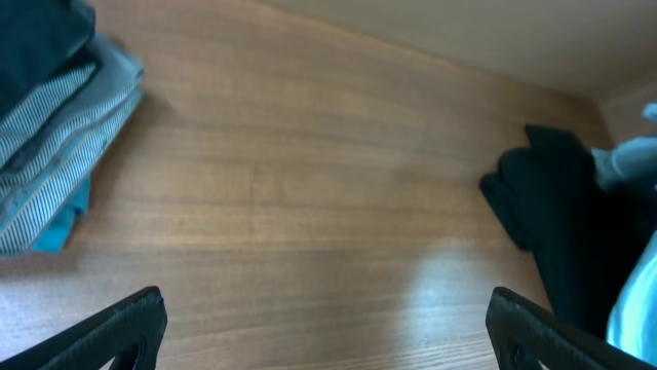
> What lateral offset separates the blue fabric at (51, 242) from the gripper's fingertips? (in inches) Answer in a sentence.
Lining my fingers up with the blue fabric at (51, 242) takes a sideways move of 9.5 inches to the left.
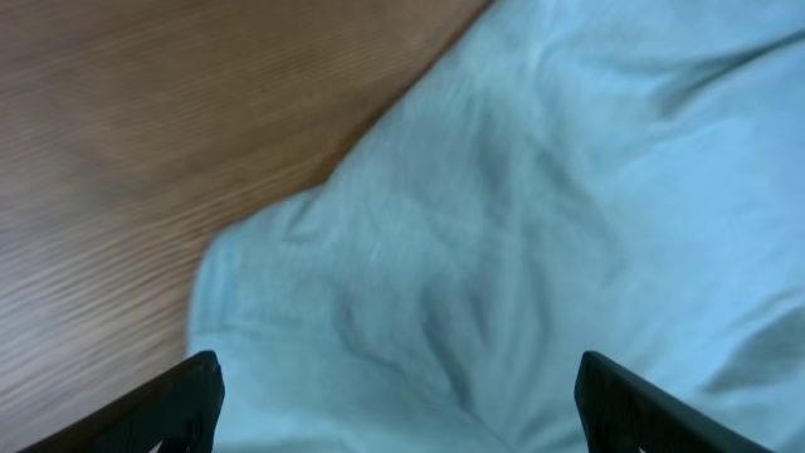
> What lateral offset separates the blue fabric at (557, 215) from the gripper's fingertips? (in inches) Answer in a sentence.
Lining my fingers up with the blue fabric takes a sideways move of 3.4 inches to the right.
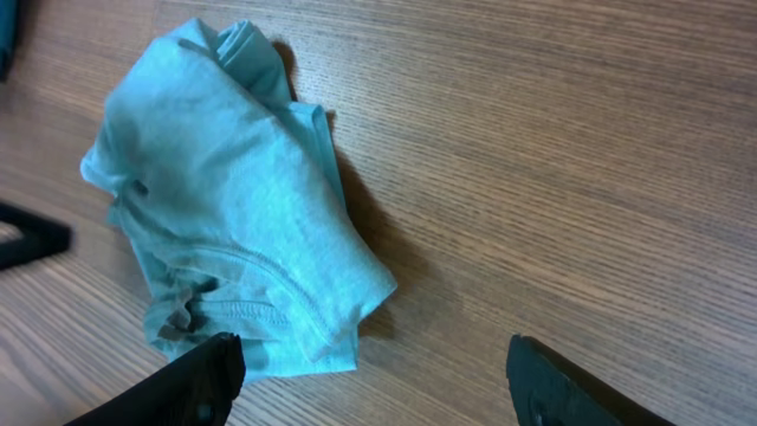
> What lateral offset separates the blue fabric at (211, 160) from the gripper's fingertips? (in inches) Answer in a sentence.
Lining my fingers up with the blue fabric at (211, 160) takes a sideways move of 3.7 inches to the left.
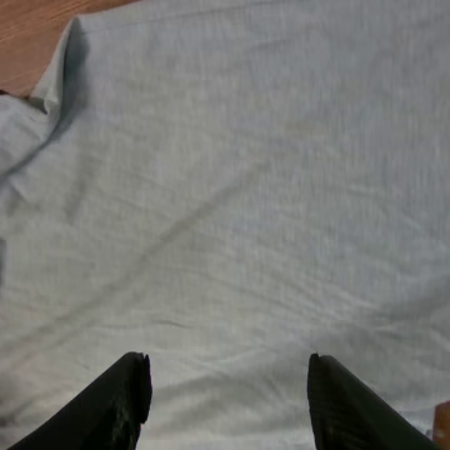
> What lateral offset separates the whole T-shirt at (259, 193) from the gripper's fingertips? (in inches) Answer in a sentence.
Lining my fingers up with the whole T-shirt takes a sideways move of 0.6 inches to the right.
